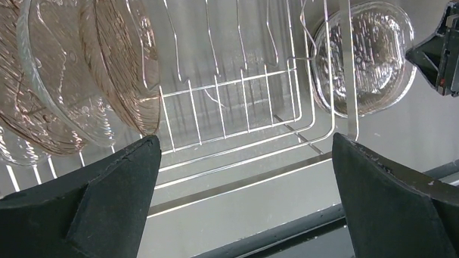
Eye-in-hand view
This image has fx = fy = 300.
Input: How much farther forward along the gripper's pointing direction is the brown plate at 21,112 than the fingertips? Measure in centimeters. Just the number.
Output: 4.8
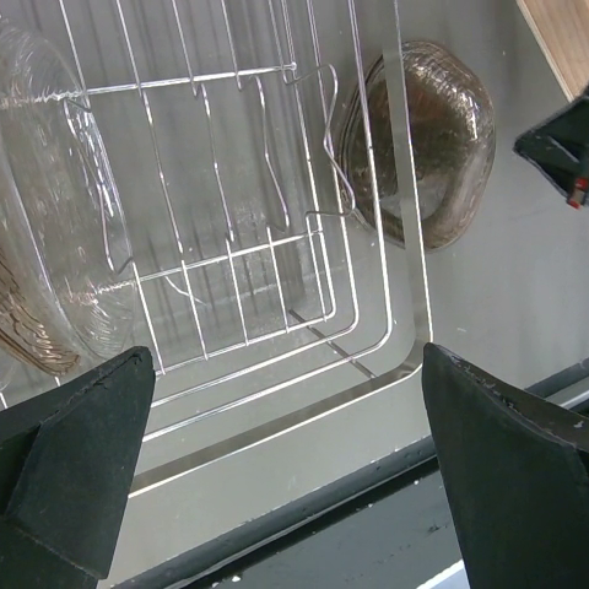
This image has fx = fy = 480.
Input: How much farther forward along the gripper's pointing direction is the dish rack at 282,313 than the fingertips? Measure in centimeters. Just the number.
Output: 14.3
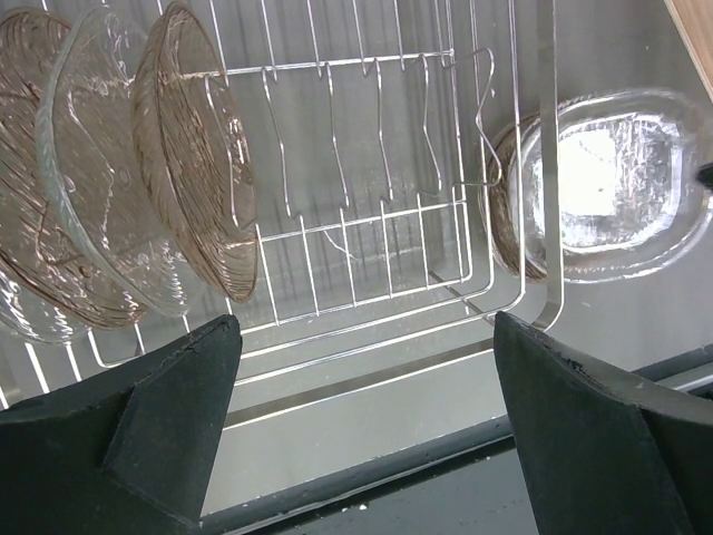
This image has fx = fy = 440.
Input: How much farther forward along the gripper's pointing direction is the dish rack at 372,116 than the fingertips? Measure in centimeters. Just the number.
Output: 22.0
